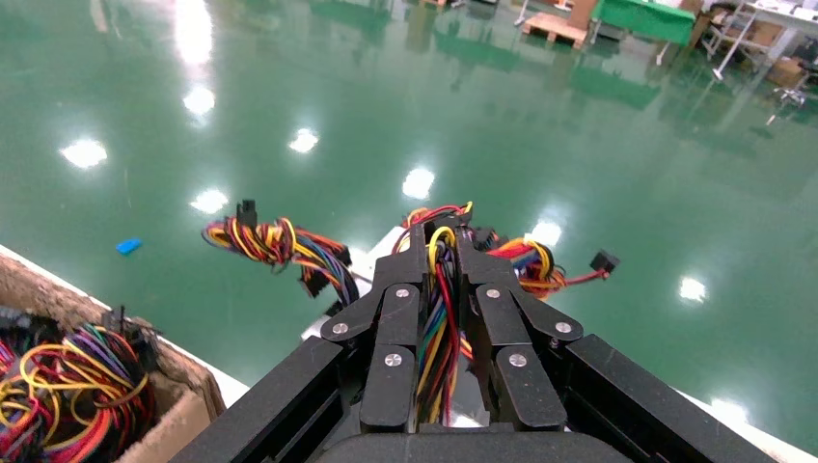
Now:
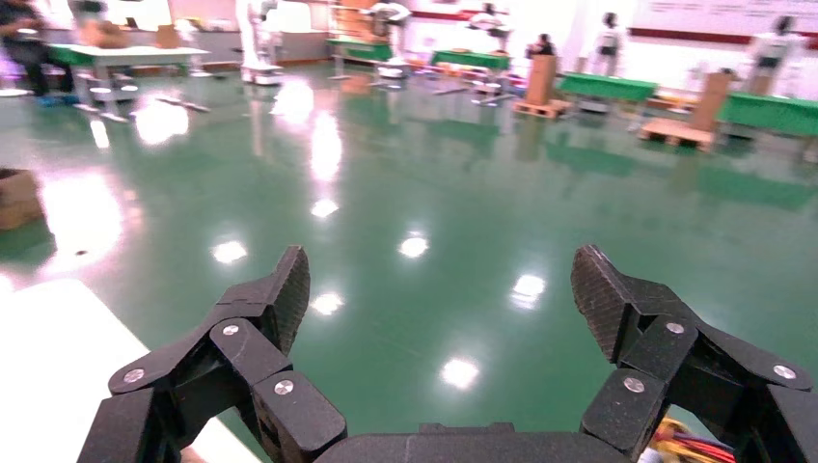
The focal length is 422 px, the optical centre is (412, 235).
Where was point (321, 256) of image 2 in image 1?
[198, 149]
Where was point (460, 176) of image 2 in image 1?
[348, 64]
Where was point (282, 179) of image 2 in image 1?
[140, 61]
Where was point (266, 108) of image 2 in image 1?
out of view
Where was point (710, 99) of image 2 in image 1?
out of view
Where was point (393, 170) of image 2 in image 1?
[274, 55]
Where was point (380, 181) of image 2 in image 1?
[260, 67]
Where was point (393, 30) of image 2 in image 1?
out of view
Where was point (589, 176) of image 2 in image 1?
[476, 69]
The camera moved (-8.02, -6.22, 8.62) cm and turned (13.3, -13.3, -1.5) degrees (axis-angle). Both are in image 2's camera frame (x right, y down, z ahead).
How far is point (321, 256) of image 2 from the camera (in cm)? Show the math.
Same point in image 1: (198, 149)
Lens distortion: small
With the camera's turn undone = (198, 149) rotated by (-13.3, 13.3, 1.5) degrees = (314, 248)
Disparity in y = 248 − 256 = -8 px, too small to triangulate
Depth ≈ 233.1 cm
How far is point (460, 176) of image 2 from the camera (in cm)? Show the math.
Same point in image 1: (348, 64)
Lens distortion: small
With the camera's turn undone = (348, 64) rotated by (-13.3, 13.3, 1.5) degrees = (451, 171)
Disparity in x = 451 − 460 = -9 px, too small to triangulate
Depth ≈ 365.3 cm
